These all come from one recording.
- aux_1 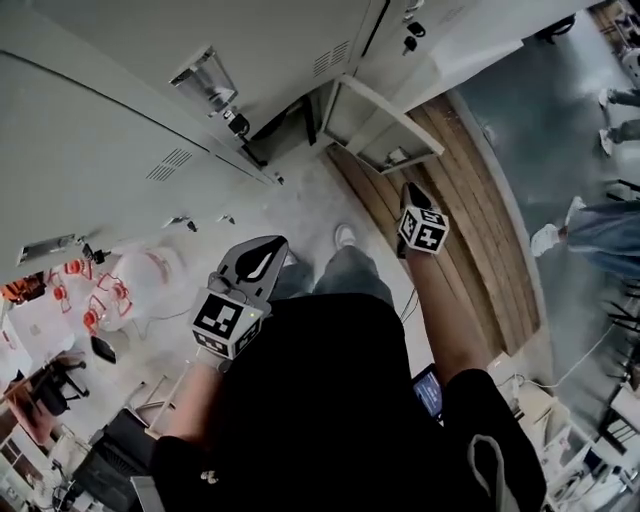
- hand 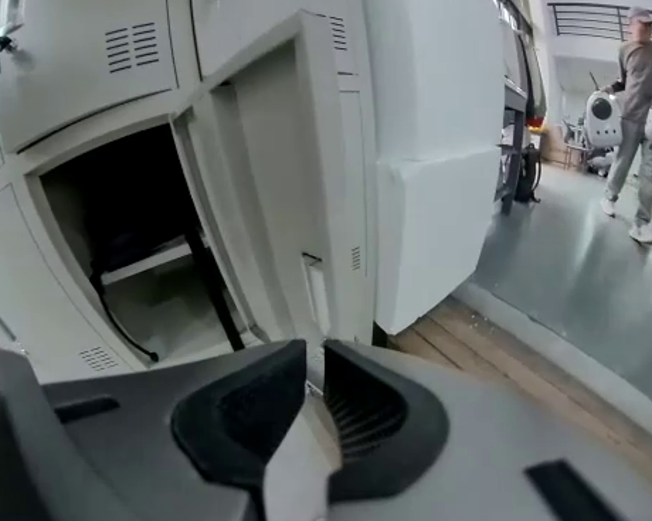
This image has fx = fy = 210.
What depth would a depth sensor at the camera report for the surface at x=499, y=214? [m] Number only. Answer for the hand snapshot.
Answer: 1.231
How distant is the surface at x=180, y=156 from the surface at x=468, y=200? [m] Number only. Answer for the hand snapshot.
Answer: 0.701
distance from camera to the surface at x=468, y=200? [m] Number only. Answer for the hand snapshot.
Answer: 0.556
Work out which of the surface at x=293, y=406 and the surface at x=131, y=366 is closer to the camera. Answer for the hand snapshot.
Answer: surface at x=293, y=406
